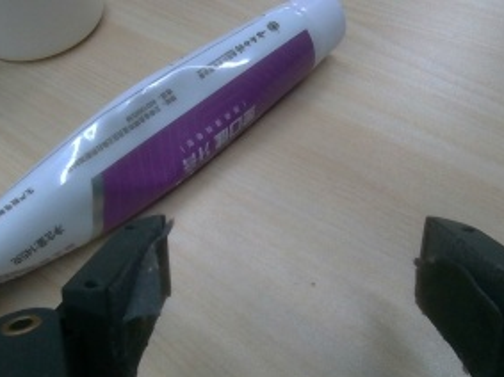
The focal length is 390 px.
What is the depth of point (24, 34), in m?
0.181
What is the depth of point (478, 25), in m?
0.188
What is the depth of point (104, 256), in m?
0.074
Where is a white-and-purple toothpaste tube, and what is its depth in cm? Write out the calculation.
Location: (180, 114)
Edges: (77, 132), (137, 212)
Size in pixels = √((137 - 77)² + (212 - 132)²) = 100 px
Real size ≈ 3.2 cm
Depth = focal length × real size / size in pixels = 390 × 3.2 / 100 = 12.5 cm
